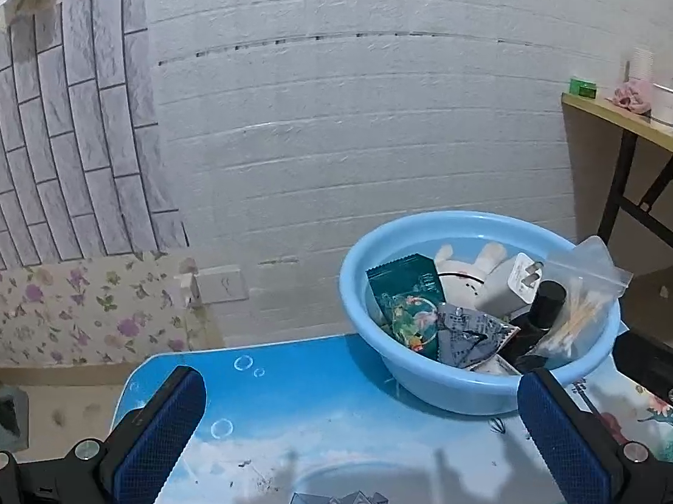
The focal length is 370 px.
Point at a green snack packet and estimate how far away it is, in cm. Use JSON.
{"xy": [406, 286], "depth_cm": 27.9}
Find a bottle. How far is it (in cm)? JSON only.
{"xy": [538, 320], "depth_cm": 25.5}
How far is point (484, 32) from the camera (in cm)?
62.4
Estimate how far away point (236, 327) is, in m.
0.915
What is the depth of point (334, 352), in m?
0.370
